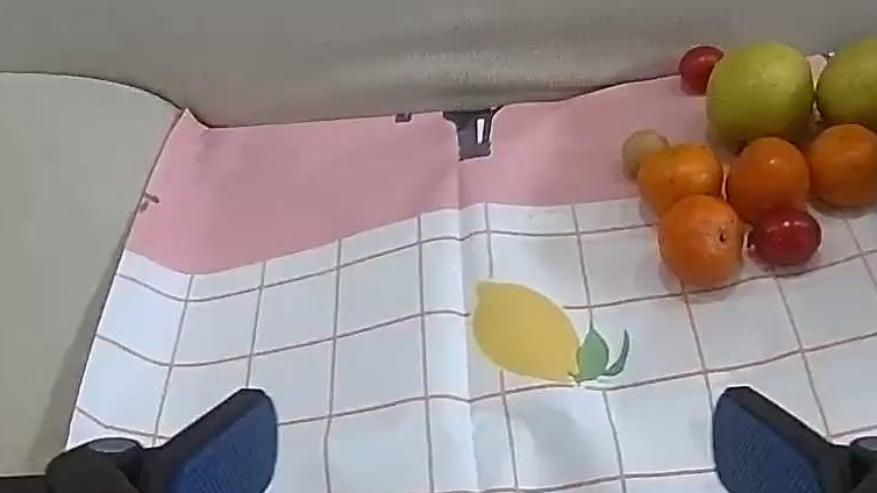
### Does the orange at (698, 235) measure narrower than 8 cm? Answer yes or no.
yes

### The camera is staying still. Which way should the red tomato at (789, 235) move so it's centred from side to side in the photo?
left

